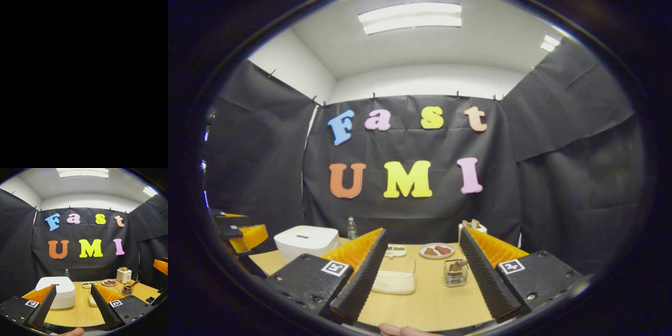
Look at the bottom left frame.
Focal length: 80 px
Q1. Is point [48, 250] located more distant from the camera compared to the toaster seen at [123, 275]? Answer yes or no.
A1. yes

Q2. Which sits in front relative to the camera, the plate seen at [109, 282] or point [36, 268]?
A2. Of the plate seen at [109, 282] and point [36, 268], the one in front from the camera's view is the plate seen at [109, 282].

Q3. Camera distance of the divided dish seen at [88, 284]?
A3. The distance from the camera to the divided dish seen at [88, 284] is 777 mm.

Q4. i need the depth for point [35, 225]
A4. The picture puts point [35, 225] at a depth of 987 mm.

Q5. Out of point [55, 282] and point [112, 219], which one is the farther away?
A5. As for point [55, 282] and point [112, 219], the farther away is point [112, 219].

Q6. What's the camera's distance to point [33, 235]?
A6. The distance from the camera to point [33, 235] is 966 mm.

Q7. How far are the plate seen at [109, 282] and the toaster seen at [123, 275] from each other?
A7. The estimated distance from the toaster seen at [123, 275] to the plate seen at [109, 282] is 190 mm.

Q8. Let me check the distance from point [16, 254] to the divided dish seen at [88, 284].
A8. The vector from point [16, 254] to the divided dish seen at [88, 284] has a length of 984 mm.

